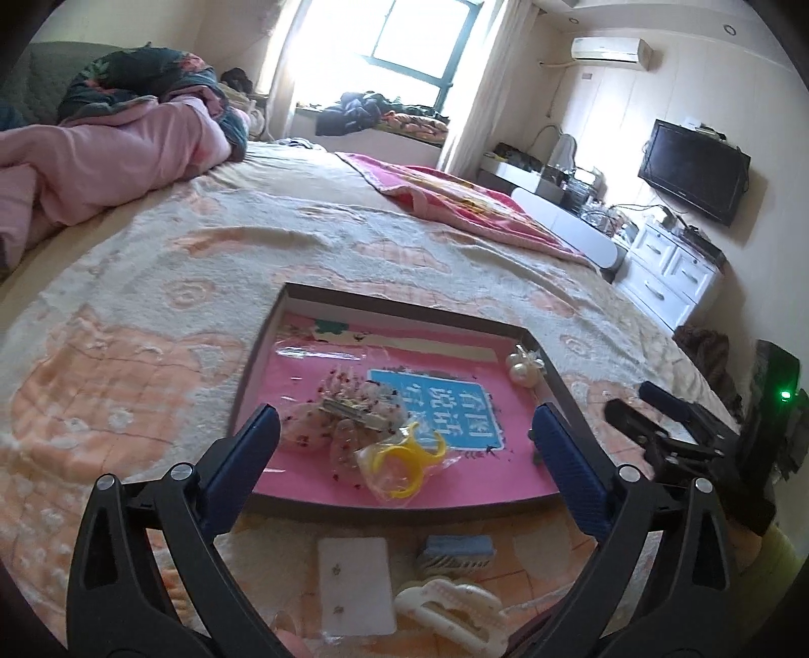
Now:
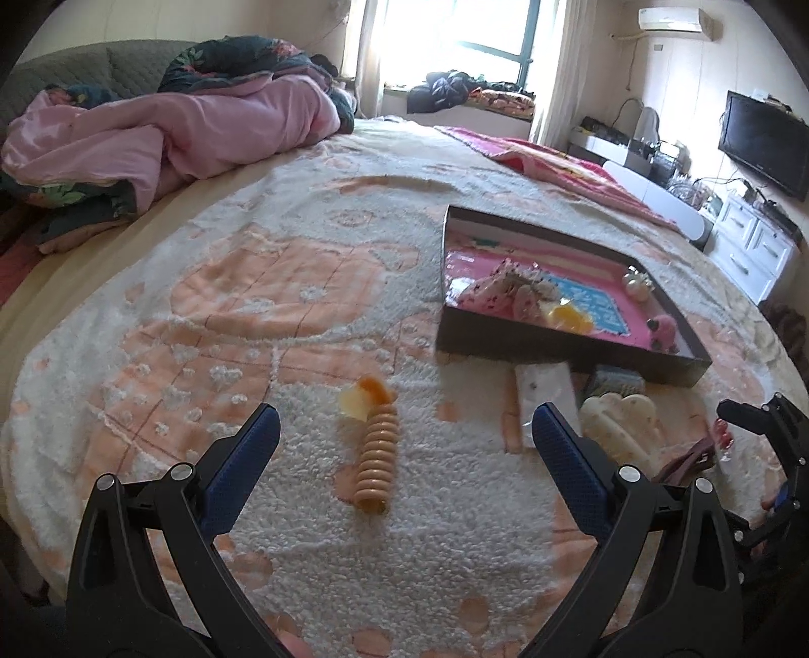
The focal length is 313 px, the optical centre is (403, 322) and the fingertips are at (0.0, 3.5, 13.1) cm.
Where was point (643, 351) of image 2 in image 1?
[497, 504]
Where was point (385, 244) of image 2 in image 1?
[211, 336]
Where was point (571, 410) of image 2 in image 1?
[383, 604]
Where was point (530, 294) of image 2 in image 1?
[352, 432]
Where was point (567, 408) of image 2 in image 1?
[377, 603]
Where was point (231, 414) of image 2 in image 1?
[63, 562]
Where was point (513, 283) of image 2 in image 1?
[333, 414]
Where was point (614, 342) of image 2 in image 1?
[454, 506]
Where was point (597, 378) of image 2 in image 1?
[428, 551]
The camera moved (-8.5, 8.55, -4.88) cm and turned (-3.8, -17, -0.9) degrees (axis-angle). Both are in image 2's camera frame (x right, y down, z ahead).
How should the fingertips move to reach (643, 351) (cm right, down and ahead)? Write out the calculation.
Same point in image 1: (497, 504)
Lens distortion: too large to triangulate
Depth by eye ≈ 20.0 cm
Right of the camera ≈ 19.7 cm
Down from the camera ≈ 2.4 cm
Offset = (right, down, depth) - fingertips = (19.7, 2.4, 20.0) - (0.0, 3.5, 13.1) = (19.7, -1.1, 6.9) cm
Would closing now pinch that exact spot? no
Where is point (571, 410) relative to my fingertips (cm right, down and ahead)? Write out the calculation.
Same point in image 1: (383, 604)
Lens distortion: too large to triangulate
Depth by eye ≈ 17.5 cm
Right of the camera ≈ 10.9 cm
Down from the camera ≈ 5.7 cm
Offset = (right, down, depth) - fingertips = (10.9, 5.7, 17.5) - (0.0, 3.5, 13.1) = (10.9, 2.2, 4.4) cm
Would closing now pinch that exact spot? no
